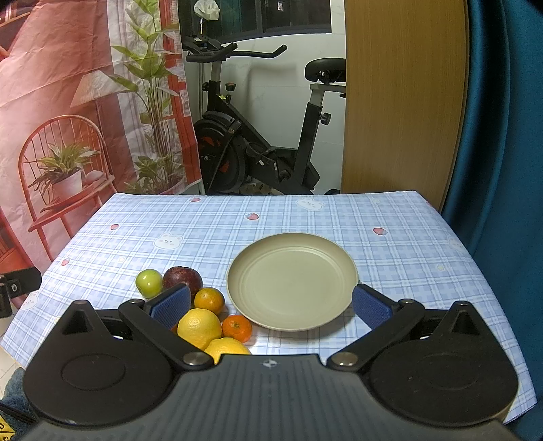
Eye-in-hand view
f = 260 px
relative to the blue checked cloth at column 404, row 250, is the lemon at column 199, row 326 down or up in the photo
(A) up
(B) down
B

right or left: where does the beige plate at column 289, row 281 have to go to get to the lemon?
(A) left
(B) right
A

If the lemon were picked up and set down at the blue checked cloth at column 404, row 250, which way would it have moved across the image: left or right?
(A) right
(B) left
A

Compared with the lemon, is the blue checked cloth at column 404, row 250 closer to the camera or farther from it?
(A) farther
(B) closer
A

Does the width of the beige plate at column 289, row 281 fall short of 150 mm?
(A) No
(B) Yes
A

